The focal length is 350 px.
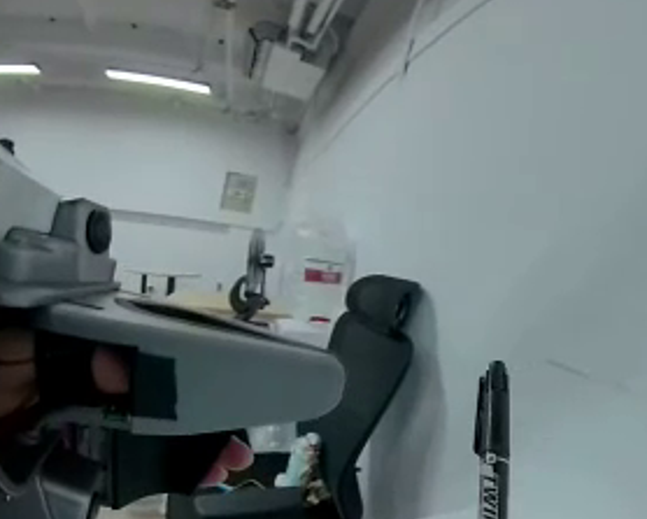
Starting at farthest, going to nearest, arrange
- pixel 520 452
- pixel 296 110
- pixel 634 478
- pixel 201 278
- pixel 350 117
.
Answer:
pixel 296 110 → pixel 201 278 → pixel 350 117 → pixel 520 452 → pixel 634 478

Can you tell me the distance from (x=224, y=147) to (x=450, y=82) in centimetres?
478.3

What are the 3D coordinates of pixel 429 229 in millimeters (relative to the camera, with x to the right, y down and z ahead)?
(314, -102, 1089)

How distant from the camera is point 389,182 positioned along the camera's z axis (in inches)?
60.26

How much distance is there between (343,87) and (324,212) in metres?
1.371

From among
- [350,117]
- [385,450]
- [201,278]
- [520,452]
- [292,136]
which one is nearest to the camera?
[520,452]

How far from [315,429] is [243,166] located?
4.972 m

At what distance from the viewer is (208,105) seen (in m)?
5.382

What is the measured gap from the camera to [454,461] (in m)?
0.703

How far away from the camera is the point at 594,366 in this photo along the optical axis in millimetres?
414

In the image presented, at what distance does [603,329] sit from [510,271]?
273 mm

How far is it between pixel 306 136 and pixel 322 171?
1845 mm

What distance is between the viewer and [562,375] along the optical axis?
18.63 inches

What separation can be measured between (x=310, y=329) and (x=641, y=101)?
1515mm

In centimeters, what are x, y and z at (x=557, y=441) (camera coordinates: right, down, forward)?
(37.5, 29.6, 44.0)

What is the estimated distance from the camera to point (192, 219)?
5322mm

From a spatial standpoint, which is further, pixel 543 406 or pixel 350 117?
pixel 350 117

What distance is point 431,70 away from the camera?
143.9 cm

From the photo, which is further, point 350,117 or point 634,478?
point 350,117

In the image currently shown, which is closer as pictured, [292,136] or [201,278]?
[201,278]

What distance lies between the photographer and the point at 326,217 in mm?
2595

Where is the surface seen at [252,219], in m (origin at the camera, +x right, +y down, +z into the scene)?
(-1.004, -0.564, 5.526)

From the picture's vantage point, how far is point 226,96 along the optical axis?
16.603 ft
